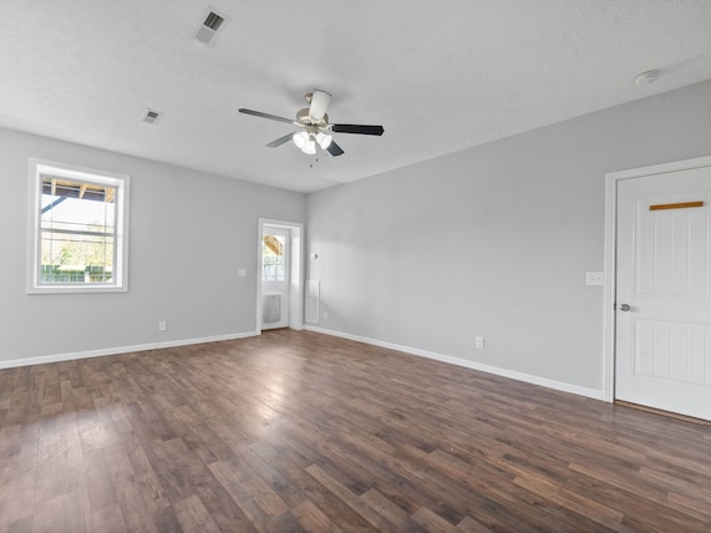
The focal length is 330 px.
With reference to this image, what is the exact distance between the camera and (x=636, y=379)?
317 centimetres

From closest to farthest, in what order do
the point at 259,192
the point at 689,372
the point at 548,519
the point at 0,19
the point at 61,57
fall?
the point at 548,519, the point at 0,19, the point at 61,57, the point at 689,372, the point at 259,192

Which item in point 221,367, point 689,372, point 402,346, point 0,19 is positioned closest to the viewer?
point 0,19

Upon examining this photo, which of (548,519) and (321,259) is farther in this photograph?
(321,259)

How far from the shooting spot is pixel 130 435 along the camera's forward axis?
232cm

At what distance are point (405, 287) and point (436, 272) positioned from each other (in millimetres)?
577

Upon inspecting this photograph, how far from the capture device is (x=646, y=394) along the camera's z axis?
313 cm

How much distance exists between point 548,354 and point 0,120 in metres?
6.63

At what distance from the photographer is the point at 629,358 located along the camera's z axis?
10.5 ft

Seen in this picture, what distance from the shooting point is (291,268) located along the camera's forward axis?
6.88 meters

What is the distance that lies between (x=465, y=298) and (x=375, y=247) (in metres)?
1.75

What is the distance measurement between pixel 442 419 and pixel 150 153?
4963mm

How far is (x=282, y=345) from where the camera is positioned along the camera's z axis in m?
5.27

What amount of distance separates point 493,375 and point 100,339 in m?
5.20

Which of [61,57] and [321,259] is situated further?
[321,259]

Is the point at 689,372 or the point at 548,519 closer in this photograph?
the point at 548,519

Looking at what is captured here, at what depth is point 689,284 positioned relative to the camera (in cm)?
294

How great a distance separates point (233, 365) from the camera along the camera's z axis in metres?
4.10

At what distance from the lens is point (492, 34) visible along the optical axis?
7.47 feet

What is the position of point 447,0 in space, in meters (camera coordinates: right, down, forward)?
(0.55, -1.60, 1.99)

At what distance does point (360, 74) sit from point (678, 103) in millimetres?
2802

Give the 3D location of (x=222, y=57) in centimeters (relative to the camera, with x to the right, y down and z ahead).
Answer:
(-103, -160, 246)

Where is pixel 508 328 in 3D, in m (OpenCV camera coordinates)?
(1.80, 0.73, 3.95)
